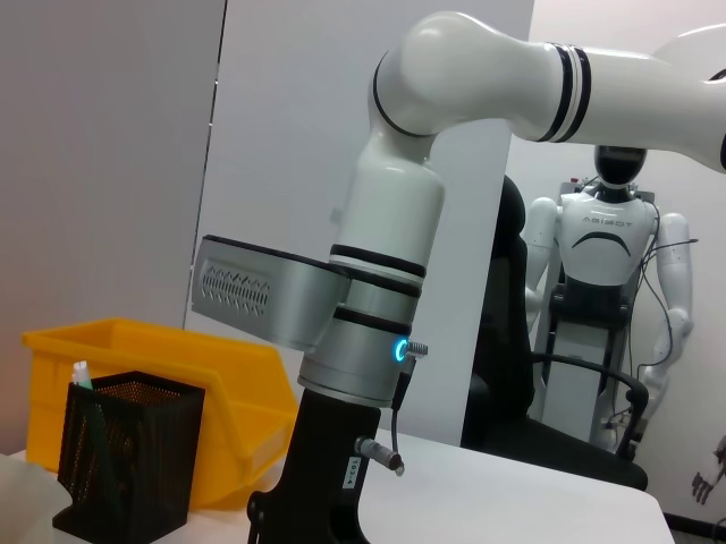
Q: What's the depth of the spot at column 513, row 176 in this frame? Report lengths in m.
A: 2.710 m from the camera.
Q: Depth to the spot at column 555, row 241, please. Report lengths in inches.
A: It's roughly 97.6 in from the lens.
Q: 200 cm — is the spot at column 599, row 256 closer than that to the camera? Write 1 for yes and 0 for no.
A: 0
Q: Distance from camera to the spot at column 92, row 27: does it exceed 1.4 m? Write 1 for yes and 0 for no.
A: 0
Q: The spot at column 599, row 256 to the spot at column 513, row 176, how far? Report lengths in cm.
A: Approximately 51.5 cm.
